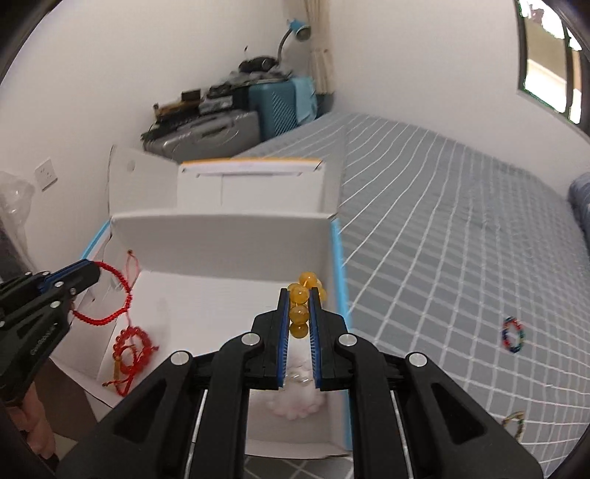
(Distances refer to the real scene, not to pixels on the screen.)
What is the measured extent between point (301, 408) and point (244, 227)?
0.225 m

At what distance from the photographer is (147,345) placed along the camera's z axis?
0.764 feet

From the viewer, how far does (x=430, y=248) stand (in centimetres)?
40.1

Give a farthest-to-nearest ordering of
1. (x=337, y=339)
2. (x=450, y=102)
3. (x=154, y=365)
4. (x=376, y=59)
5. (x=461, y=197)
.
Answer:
1. (x=376, y=59)
2. (x=450, y=102)
3. (x=461, y=197)
4. (x=154, y=365)
5. (x=337, y=339)

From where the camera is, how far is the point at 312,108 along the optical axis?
3.401ft

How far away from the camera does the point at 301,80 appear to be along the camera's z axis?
91.7 centimetres

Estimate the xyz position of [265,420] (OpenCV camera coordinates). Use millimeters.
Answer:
(-39, 198, 189)

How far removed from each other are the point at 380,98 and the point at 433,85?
29.3 cm

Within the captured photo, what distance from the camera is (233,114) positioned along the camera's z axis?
78.5 cm

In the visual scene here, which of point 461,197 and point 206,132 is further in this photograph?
point 206,132

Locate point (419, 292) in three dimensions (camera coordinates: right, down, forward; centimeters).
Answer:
(18.7, 8.3, 32.1)

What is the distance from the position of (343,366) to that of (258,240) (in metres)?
0.229

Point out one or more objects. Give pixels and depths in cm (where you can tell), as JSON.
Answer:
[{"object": "red cord", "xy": [114, 294]}, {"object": "yellow bead bracelet", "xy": [299, 313]}, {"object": "multicoloured bracelet", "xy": [512, 335]}, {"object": "red bead bracelet", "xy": [131, 346]}, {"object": "grey checked bed", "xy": [442, 220], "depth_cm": 48.1}]

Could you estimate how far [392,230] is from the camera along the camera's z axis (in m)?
0.444

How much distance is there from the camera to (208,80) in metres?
0.785

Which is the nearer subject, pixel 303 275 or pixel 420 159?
pixel 303 275

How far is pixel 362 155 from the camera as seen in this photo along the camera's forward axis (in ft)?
2.462

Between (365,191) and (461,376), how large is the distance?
481mm
